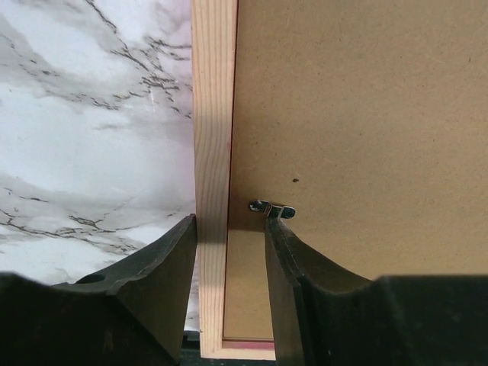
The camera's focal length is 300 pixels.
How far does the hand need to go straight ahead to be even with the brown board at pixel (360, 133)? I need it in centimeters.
2 cm

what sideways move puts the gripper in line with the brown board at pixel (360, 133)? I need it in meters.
right: 0.06 m

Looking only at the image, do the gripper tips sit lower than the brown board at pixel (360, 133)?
yes

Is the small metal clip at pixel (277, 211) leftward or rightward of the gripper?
right

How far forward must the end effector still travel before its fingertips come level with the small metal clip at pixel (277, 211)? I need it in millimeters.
8 mm

